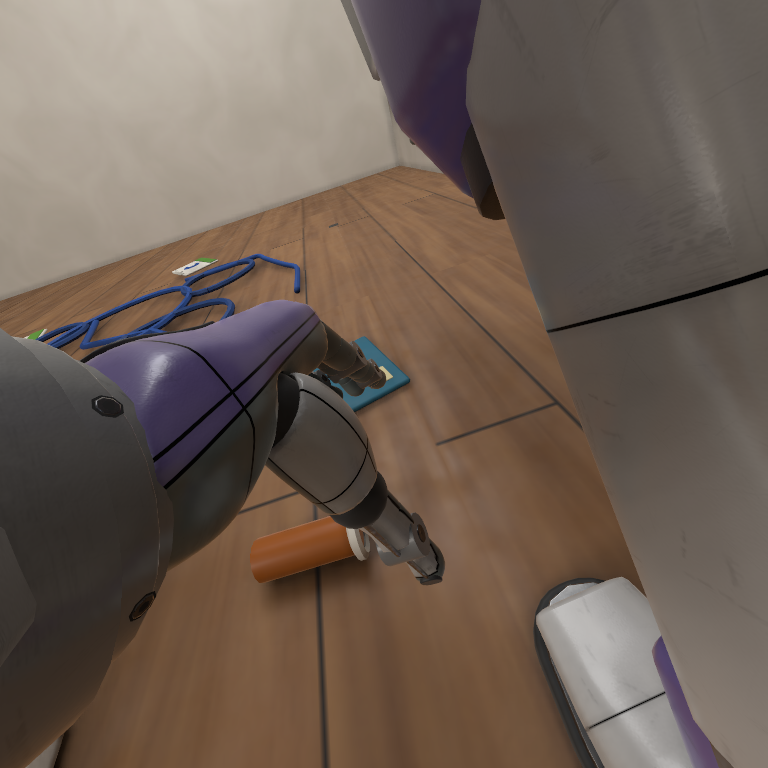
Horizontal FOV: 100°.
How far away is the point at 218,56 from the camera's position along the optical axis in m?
1.805

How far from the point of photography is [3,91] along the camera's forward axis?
1.720m

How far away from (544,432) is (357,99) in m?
2.531

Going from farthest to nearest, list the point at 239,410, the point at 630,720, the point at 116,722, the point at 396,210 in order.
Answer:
the point at 396,210, the point at 116,722, the point at 630,720, the point at 239,410

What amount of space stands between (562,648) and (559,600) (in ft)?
0.107

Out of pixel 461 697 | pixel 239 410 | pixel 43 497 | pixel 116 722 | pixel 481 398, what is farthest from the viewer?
pixel 481 398

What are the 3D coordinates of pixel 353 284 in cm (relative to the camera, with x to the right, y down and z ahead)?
(-7.3, -23.8, 77.3)

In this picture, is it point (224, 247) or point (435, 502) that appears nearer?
point (435, 502)

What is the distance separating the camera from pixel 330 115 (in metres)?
2.050

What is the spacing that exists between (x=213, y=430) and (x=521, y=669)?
0.821 ft

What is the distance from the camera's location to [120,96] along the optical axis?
5.961 ft

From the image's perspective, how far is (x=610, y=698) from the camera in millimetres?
154

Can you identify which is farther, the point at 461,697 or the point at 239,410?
the point at 461,697

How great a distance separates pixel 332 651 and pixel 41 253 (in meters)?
3.149

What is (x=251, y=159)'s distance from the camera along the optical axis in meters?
2.097

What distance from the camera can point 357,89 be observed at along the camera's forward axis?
200.5 centimetres

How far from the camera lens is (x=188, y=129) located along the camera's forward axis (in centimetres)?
195.3

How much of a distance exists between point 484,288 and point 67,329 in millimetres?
1331

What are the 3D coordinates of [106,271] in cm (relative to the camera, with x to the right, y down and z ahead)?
(-173.8, -70.5, 202.0)

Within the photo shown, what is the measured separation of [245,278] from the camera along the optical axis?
1061 millimetres

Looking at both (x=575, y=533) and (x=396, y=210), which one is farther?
(x=396, y=210)

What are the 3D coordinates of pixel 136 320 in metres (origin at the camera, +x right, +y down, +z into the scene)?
(-0.779, -0.200, 1.015)

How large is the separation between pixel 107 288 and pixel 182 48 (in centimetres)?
140.3
